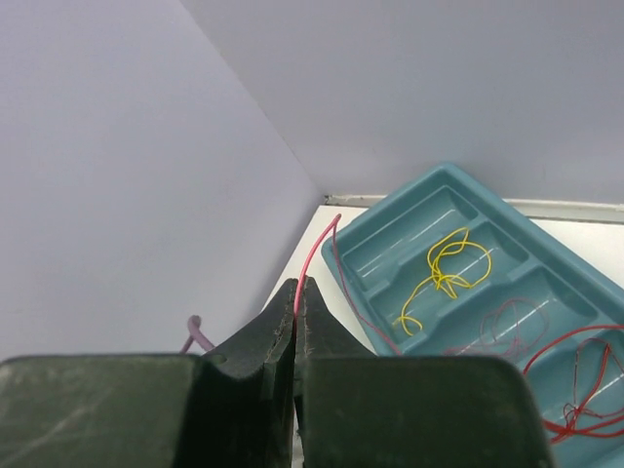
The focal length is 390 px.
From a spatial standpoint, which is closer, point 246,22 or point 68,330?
point 68,330

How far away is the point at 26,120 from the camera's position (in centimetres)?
50.7

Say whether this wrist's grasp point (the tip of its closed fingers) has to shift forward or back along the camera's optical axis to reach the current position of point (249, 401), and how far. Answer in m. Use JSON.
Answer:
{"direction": "back", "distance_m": 0.102}

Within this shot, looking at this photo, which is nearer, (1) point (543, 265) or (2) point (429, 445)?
(2) point (429, 445)

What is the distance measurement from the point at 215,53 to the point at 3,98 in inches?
13.97

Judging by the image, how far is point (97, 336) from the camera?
609 millimetres

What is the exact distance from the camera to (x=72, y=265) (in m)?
0.569

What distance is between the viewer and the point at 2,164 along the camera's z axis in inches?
19.37

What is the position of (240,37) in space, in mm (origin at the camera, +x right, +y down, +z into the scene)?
(-131, -355, 682)

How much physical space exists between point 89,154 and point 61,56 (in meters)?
0.135

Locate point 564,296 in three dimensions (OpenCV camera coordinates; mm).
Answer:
(363, 87, 554)

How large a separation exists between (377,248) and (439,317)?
223 millimetres

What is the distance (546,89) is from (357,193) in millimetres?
475

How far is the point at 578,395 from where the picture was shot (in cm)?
48.7

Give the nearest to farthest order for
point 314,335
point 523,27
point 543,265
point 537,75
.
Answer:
point 314,335, point 523,27, point 537,75, point 543,265

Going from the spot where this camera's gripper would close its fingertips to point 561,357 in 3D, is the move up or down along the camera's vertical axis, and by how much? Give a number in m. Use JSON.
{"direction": "down", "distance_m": 0.129}

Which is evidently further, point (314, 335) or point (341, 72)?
point (341, 72)

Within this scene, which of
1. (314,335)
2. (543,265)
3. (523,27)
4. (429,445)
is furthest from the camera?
(543,265)

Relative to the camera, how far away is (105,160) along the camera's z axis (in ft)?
1.929

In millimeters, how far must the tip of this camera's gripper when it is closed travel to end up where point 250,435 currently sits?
95

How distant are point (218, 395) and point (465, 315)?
0.596 meters

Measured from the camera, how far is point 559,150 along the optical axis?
587 millimetres

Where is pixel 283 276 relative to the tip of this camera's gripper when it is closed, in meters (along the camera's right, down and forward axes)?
(-0.065, 0.070, 0.730)

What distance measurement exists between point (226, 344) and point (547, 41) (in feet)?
1.823

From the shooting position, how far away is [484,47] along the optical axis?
1.662 feet

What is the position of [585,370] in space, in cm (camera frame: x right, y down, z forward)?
(35.1, 17.3, 49.3)

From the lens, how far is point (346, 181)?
918 mm
